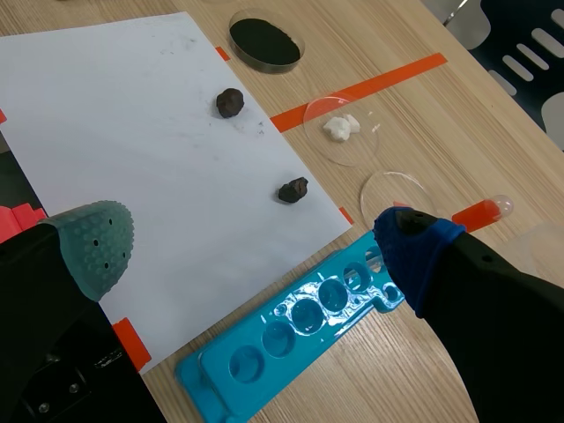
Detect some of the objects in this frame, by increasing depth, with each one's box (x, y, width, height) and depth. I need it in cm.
1. blue test tube rack: [176, 232, 228, 191], 22.4 cm
2. test tube: [451, 195, 62, 38], 27.6 cm
3. dark brown rock: [278, 177, 30, 27], 30.6 cm
4. white paper sheet: [0, 13, 350, 359], 31.1 cm
5. dark brown rock: [216, 88, 28, 30], 32.4 cm
6. white chunk: [323, 117, 28, 26], 36.0 cm
7. clear petri dish: [360, 171, 78, 58], 36.4 cm
8. white chunk: [344, 114, 16, 20], 37.7 cm
9. clear petri dish: [303, 94, 77, 73], 37.8 cm
10. clear petri dish: [495, 223, 69, 65], 38.5 cm
11. clear petri dish: [229, 8, 76, 66], 38.7 cm
12. black powder: [230, 19, 71, 46], 39.2 cm
13. black plastic chair: [470, 0, 94, 131], 83.4 cm

